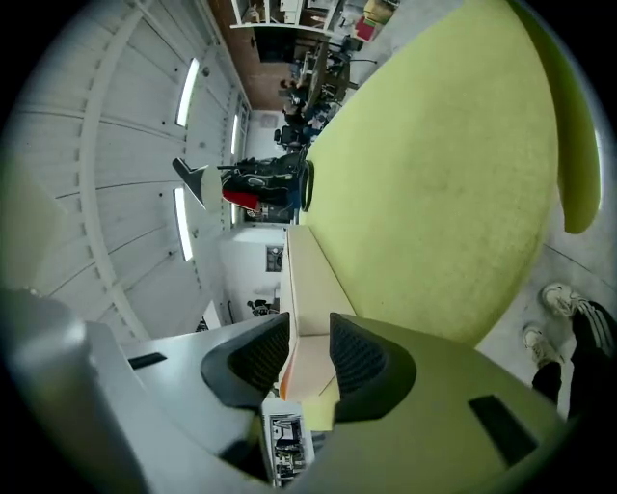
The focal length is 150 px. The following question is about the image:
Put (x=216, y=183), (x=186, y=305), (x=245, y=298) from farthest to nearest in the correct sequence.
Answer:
(x=245, y=298) → (x=186, y=305) → (x=216, y=183)

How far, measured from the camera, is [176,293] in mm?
2213

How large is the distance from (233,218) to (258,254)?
151.4 cm

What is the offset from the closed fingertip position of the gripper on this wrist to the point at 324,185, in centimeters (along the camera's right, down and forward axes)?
(3.8, -16.8, 16.0)

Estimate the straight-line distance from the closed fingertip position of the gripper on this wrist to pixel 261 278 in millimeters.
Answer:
5001

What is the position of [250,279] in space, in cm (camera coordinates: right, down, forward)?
(-197.2, 115.8, 468.8)

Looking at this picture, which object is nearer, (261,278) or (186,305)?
(186,305)

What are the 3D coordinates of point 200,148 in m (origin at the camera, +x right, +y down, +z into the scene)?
(-2.516, -2.266, 2.544)

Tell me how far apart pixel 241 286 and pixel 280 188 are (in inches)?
175.38

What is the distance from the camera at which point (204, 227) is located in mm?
3376

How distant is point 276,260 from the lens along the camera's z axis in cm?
463.0

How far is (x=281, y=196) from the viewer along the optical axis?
1.312 m

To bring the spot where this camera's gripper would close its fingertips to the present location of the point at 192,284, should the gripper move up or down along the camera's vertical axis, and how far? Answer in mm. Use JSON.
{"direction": "down", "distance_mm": 852}

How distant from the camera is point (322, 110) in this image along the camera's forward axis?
2472 millimetres

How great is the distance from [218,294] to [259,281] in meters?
1.458

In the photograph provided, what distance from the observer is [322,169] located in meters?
0.283

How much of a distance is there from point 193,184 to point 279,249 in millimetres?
4219

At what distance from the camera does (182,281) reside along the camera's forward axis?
243.6 cm

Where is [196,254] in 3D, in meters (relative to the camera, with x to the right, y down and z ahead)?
(-2.693, 0.214, 2.994)

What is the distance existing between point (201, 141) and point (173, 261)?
9.102 feet

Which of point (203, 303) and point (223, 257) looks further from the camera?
point (223, 257)

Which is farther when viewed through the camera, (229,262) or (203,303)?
(229,262)

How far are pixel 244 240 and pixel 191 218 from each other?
1.828 metres

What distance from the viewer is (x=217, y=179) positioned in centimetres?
42.0

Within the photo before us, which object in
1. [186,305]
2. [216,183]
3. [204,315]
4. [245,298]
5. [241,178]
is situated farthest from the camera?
[245,298]

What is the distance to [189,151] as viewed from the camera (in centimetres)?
221.0
